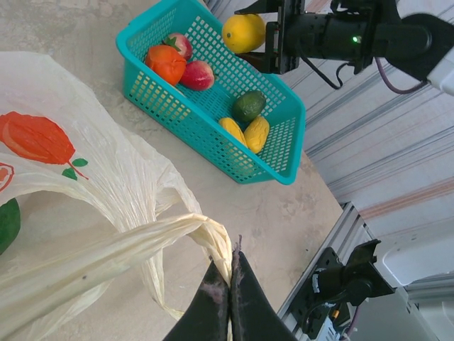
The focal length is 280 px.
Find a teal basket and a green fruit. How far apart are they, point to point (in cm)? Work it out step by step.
Teal basket: pixel (189, 114), depth ≈ 41.7 cm
Green fruit: pixel (250, 104), depth ≈ 58.1 cm
Gap in the image plane ≈ 11.8 cm
Depth gap = 58.1 - 41.7 = 16.4 cm
Total distance = √(gap in the image plane² + depth gap²) = √(11.8² + 16.4²) = 20.2 cm
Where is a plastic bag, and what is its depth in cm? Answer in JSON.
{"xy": [64, 145], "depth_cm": 23.8}
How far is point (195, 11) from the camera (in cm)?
53.8
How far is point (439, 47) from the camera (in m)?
0.293
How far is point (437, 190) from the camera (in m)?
0.642
